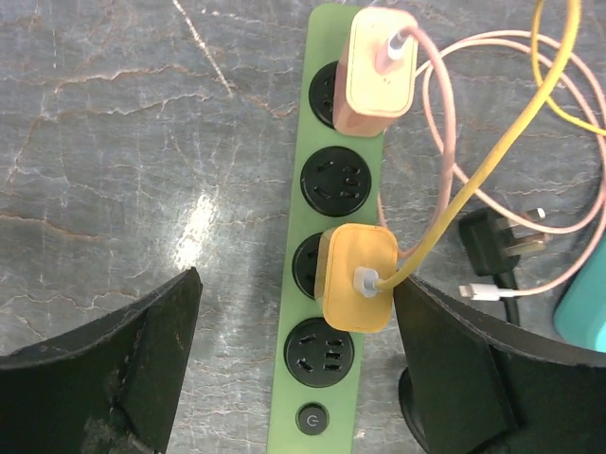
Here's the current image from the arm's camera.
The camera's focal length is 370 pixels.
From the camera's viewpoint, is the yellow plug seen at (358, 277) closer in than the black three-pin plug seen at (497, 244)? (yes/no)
Yes
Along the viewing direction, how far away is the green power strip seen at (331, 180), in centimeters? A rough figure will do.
19
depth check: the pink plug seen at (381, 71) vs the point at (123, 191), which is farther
point at (123, 191)
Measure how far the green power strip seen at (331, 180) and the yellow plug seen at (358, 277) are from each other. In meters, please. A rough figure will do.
0.06
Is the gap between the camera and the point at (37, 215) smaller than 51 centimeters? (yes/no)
Yes
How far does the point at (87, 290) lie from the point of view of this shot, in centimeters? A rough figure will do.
22
